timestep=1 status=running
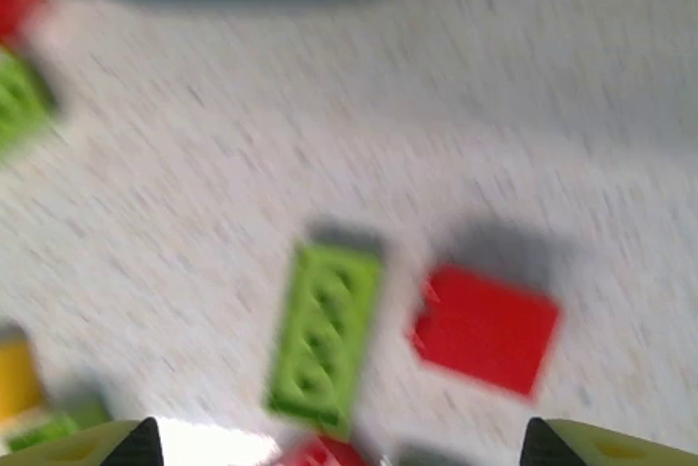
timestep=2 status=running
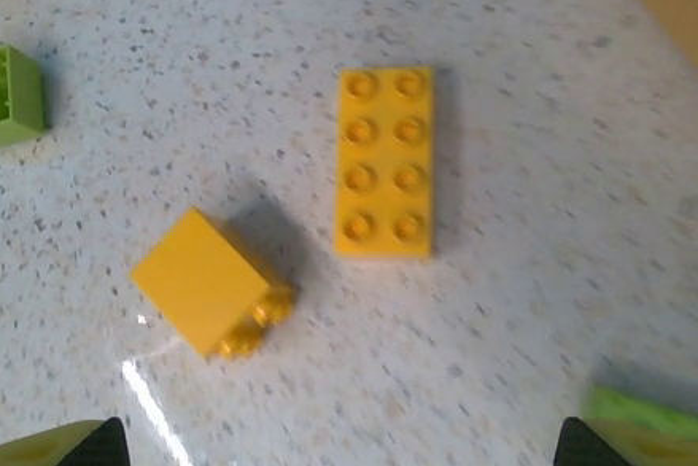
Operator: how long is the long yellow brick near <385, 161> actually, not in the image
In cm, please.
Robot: At its longest, the long yellow brick near <385, 161> measures roughly 6.4cm.
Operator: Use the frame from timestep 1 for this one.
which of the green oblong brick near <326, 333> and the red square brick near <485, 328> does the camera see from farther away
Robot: From the camera's viewpoint, the farther of the green oblong brick near <326, 333> and the red square brick near <485, 328> is the green oblong brick.
